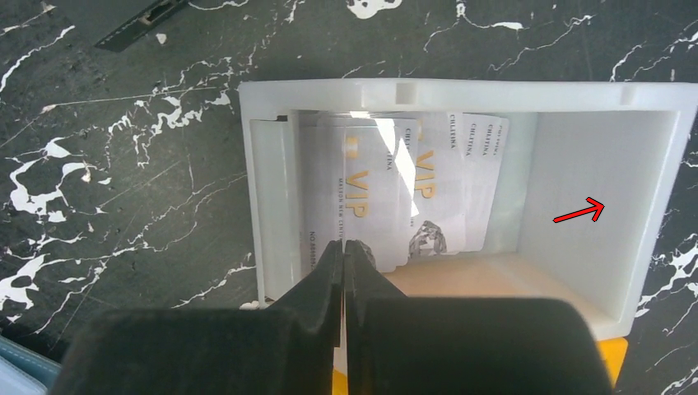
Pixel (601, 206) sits 17.5 centimetres from the camera.
